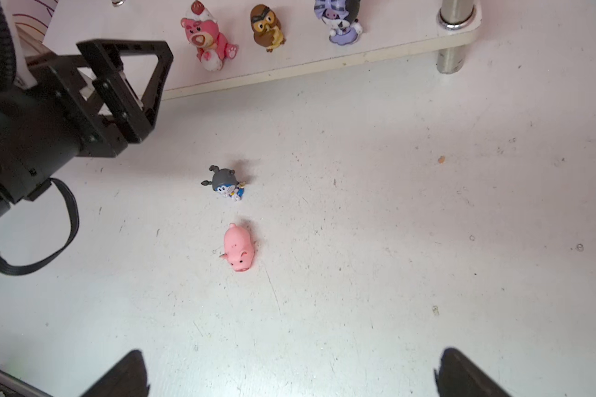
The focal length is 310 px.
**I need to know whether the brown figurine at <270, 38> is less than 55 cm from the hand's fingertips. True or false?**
true

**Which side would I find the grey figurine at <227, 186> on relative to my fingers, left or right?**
left

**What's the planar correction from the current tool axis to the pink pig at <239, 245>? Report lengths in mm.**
left 59 mm; down 118 mm

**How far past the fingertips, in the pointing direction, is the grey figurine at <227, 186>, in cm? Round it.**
about 26 cm

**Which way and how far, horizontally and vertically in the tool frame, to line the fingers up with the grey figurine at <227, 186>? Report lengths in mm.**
left 76 mm; down 70 mm

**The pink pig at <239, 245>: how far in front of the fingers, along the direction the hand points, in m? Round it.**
about 0.22 m

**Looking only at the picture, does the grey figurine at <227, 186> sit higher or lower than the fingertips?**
higher

